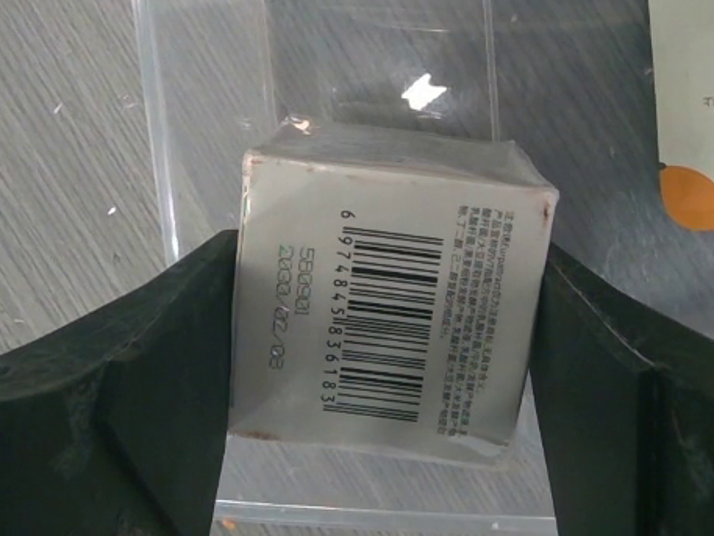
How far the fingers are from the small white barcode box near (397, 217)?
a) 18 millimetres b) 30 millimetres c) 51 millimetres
b
